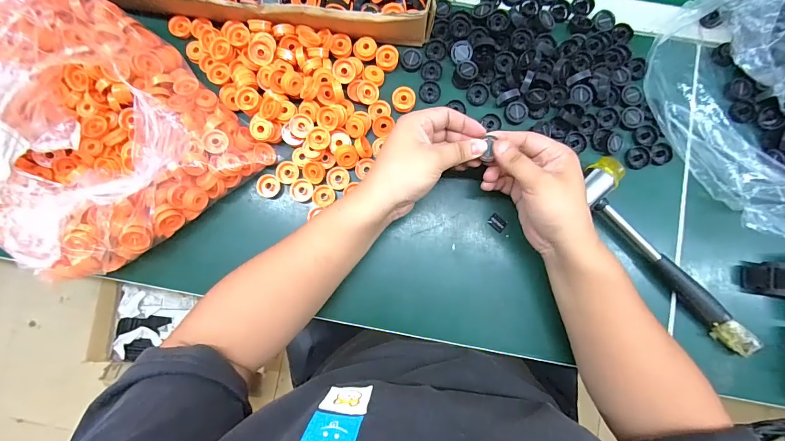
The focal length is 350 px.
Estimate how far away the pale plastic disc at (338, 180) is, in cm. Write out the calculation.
Edges: (325, 178), (350, 178)
Actual span ≈ 2.8 cm
Span in pixels = 350 - 325 = 25 px
Distance from the camera = focal length · actual span / span in pixels = 350 · 2.8 / 25 = 39.2 cm
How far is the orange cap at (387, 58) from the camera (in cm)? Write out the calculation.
Edges: (387, 44), (387, 71)
Actual span ≈ 3.1 cm
Span in pixels = 71 - 44 = 27 px
Distance from the camera = focal length · actual span / span in pixels = 350 · 3.1 / 27 = 40.2 cm
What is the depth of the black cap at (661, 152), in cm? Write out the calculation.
Edges: (661, 142), (661, 165)
Actual span ≈ 2.7 cm
Span in pixels = 165 - 142 = 23 px
Distance from the camera = focal length · actual span / span in pixels = 350 · 2.7 / 23 = 41.1 cm
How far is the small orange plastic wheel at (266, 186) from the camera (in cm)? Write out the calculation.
Edges: (256, 186), (281, 186)
Actual span ≈ 2.8 cm
Span in pixels = 281 - 256 = 25 px
Distance from the camera = focal length · actual span / span in pixels = 350 · 2.8 / 25 = 39.2 cm
